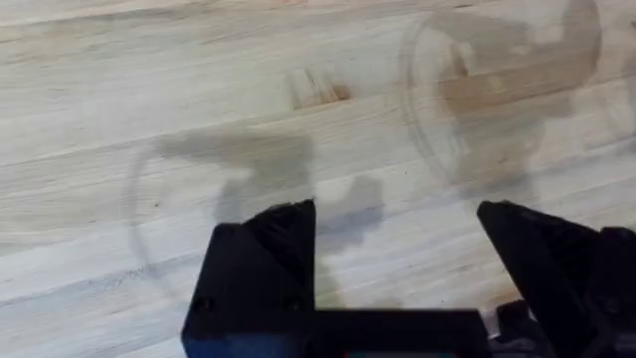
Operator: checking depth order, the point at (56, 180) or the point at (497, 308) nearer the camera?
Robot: The point at (56, 180)
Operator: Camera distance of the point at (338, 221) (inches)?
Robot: About 17.8 inches
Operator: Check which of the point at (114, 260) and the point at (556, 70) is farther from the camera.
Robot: The point at (556, 70)
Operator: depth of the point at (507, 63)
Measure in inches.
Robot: About 19.4 inches
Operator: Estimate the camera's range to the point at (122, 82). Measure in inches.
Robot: About 15.6 inches
